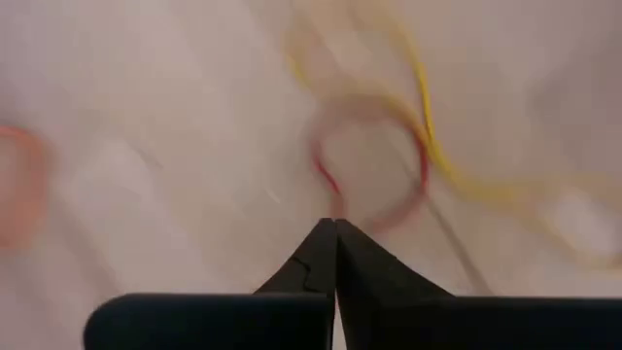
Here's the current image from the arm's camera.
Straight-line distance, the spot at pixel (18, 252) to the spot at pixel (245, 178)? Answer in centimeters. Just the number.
11.9

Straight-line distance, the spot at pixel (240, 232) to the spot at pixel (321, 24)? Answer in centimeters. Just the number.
9.1

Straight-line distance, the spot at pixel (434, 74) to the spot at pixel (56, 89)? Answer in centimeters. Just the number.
16.1

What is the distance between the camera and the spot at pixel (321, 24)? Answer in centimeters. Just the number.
12.2

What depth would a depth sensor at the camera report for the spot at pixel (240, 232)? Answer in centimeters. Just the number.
13.4

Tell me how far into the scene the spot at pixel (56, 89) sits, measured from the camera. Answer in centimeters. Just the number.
13.8

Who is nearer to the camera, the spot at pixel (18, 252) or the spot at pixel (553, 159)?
spot at pixel (553, 159)

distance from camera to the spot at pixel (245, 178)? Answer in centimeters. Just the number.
13.2

